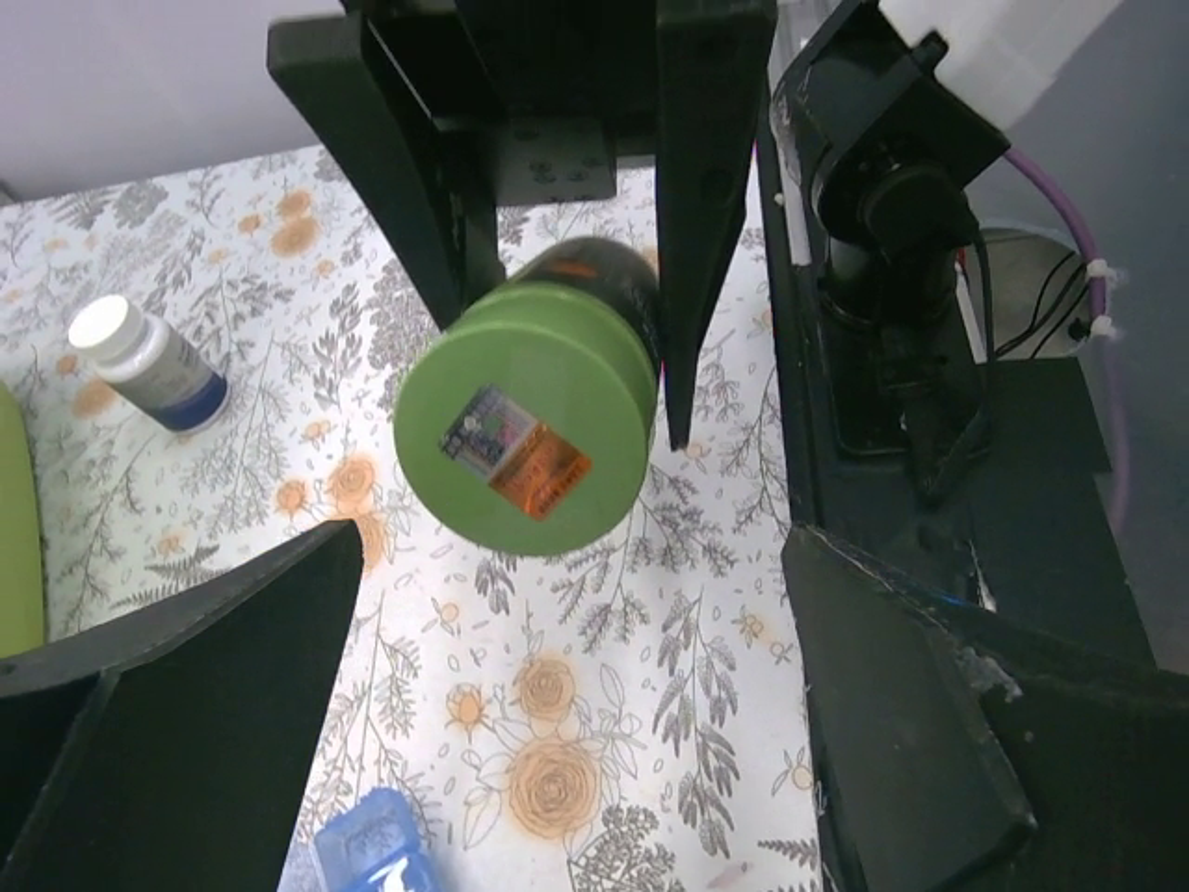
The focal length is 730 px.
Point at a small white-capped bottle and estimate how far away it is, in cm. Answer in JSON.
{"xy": [134, 348], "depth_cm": 41.6}
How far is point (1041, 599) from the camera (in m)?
0.300
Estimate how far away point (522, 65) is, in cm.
15.9
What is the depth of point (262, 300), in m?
0.524
